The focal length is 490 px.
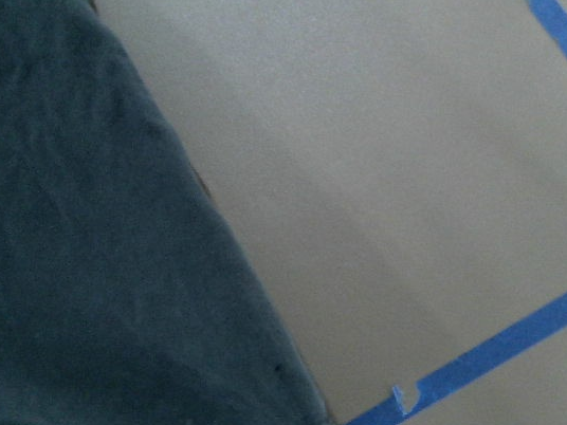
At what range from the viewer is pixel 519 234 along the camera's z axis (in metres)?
0.18

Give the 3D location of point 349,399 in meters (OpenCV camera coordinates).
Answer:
(0.025, 0.071, 0.184)

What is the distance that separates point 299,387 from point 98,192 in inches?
4.48

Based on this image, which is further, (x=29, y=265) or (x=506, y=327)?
(x=29, y=265)

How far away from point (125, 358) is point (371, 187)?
0.392ft

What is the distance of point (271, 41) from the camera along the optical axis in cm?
20.7

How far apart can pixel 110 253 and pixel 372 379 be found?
117mm

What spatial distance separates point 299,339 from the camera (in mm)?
189

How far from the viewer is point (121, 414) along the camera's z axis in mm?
191

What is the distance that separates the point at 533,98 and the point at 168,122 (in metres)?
0.15

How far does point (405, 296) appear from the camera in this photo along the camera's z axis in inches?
7.28

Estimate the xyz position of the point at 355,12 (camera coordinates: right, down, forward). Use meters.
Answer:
(0.030, -0.082, 0.202)

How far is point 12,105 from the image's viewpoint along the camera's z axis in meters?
0.22

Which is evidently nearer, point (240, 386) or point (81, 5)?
point (240, 386)

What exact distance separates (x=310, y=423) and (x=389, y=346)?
0.04 meters

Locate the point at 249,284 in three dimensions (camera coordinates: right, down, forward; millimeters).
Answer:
(-13, 28, 187)

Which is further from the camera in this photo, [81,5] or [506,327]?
[81,5]

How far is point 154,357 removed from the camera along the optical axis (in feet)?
0.63

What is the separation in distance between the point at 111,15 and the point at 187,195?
3.62 inches

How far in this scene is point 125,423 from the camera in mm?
190

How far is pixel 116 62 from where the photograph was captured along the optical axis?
20.7cm
